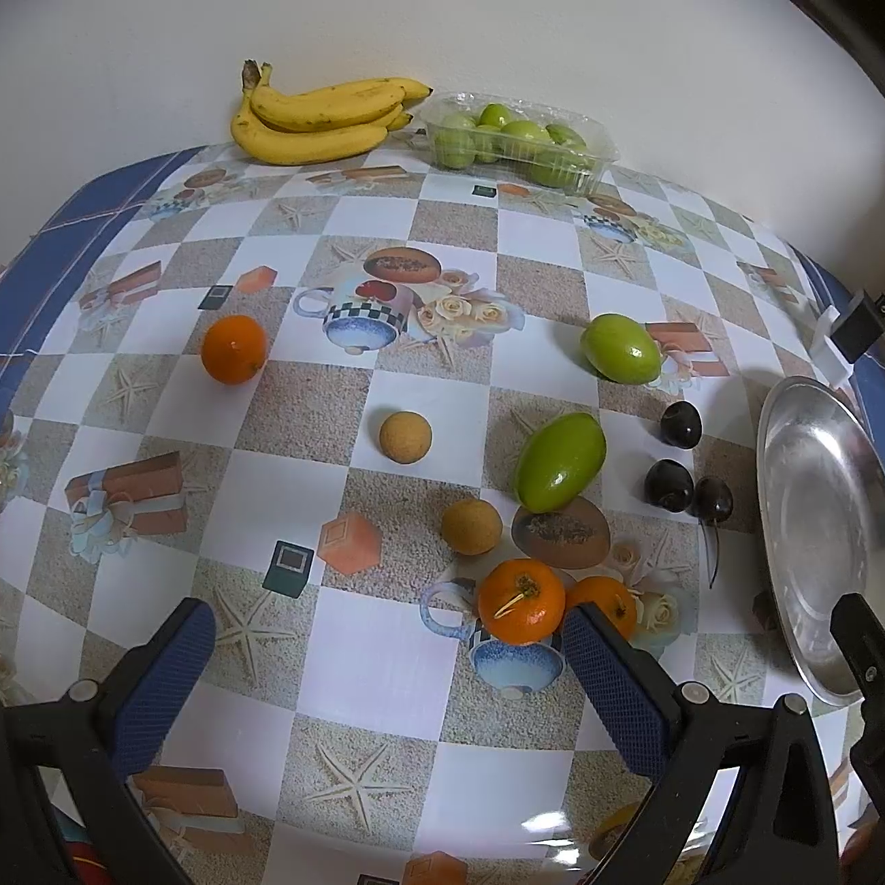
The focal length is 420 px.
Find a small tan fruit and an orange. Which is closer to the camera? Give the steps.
Small tan fruit: at (470, 523), depth ≈ 17.6 cm
Orange: at (235, 345), depth ≈ 20.6 cm
Compare the depths: 17.6 < 20.6
Closer to the camera: small tan fruit
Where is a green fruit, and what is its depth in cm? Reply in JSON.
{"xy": [561, 459], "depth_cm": 17.2}
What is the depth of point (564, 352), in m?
0.230
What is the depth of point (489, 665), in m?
0.170
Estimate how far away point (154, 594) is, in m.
0.189
